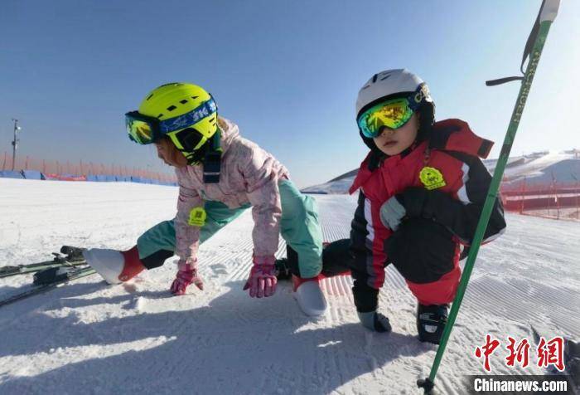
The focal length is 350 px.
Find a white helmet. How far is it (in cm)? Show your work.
Pixel: (394, 90)
Opposite edges: (359, 91), (434, 104)
Size in pixels = √((434 − 359)² + (104 − 91)²) = 76 px
Physical size ≈ 23.3 cm
Distance = focal length × physical size / size in pixels = 350 × 23.3 / 76 = 107.3 cm
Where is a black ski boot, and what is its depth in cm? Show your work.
Pixel: (432, 322)
Opposite edges: (427, 341), (435, 304)
Size in pixels = √((435 − 427)² + (341 − 304)²) = 38 px
Physical size ≈ 10.2 cm
Distance = focal length × physical size / size in pixels = 350 × 10.2 / 38 = 93.9 cm
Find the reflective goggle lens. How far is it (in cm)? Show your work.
Pixel: (384, 117)
Opposite edges: (359, 127), (408, 106)
Size in pixels = √((408 − 359)² + (127 − 106)²) = 53 px
Physical size ≈ 16.1 cm
Distance = focal length × physical size / size in pixels = 350 × 16.1 / 53 = 106.3 cm
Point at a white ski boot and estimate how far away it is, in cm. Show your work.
Pixel: (114, 264)
Opposite edges: (84, 258), (144, 268)
Size in pixels = √((144 − 84)² + (268 − 258)²) = 61 px
Physical size ≈ 22.2 cm
Distance = focal length × physical size / size in pixels = 350 × 22.2 / 61 = 127.4 cm
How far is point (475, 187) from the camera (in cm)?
97.0
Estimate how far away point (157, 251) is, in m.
1.375
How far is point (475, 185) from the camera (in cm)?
97.1
